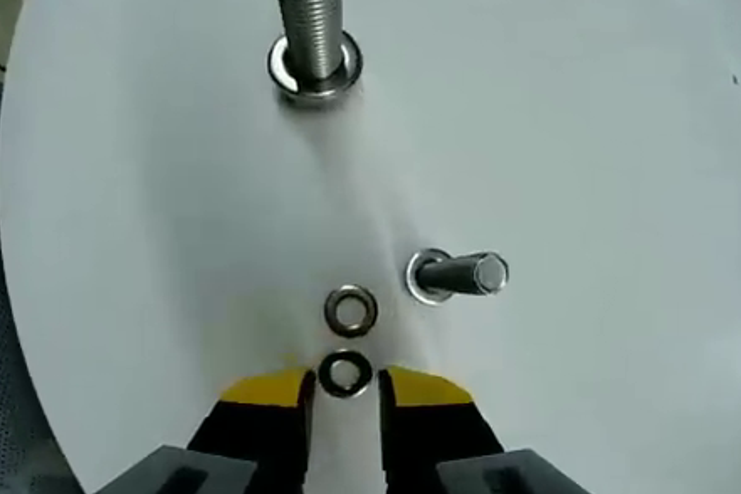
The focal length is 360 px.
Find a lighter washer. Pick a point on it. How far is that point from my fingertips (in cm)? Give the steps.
Where the fingertips would meet: pixel (360, 360), depth ≈ 12.8 cm
Lighter washer: pixel (352, 310), depth ≈ 12.6 cm
Ahead = object depth - fingertip depth = 12.6 - 12.8 = -0.2 cm
Right of the fingertips ≈ -0.4 cm
Down from the fingertips ≈ -2.1 cm
Total distance = √(ahead² + right² + down²) = √((-0.2)² + (-0.4)² + (-2.1)²) = 2.1 cm
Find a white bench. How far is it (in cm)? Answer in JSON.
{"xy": [577, 31], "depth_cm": 15.1}
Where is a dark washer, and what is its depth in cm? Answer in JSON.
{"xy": [346, 375], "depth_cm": 12.2}
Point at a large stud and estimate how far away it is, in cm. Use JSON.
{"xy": [310, 17], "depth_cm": 9.5}
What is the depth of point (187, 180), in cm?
13.7
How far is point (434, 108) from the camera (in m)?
0.14
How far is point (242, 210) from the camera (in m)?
0.13
